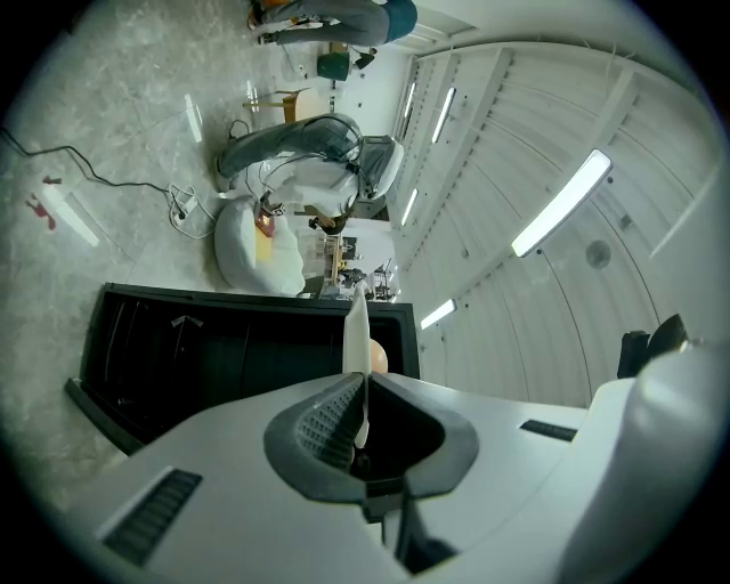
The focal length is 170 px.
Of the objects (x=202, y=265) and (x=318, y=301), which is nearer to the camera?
(x=318, y=301)

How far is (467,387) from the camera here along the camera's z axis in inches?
93.32

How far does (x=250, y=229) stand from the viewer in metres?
0.895

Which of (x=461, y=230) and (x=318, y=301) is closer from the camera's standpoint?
(x=318, y=301)

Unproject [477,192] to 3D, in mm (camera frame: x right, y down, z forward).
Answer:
(2043, -1663, 2480)

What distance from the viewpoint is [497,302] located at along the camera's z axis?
2.040 metres

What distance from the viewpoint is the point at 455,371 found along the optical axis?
9.060ft

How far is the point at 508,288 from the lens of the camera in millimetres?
1878

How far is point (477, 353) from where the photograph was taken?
90.83 inches

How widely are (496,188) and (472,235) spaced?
2.910 feet

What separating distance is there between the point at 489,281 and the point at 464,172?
2207 millimetres

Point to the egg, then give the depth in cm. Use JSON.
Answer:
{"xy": [376, 357], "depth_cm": 13.3}

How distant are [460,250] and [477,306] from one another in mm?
1170

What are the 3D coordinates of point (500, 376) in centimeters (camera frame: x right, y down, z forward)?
(185.5, 122.5, 177.5)

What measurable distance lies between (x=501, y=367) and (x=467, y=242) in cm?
215.6

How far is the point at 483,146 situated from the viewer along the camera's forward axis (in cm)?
214.3

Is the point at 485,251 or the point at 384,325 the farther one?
the point at 485,251

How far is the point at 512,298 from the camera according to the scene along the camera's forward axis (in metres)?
1.794

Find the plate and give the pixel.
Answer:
(355, 325)
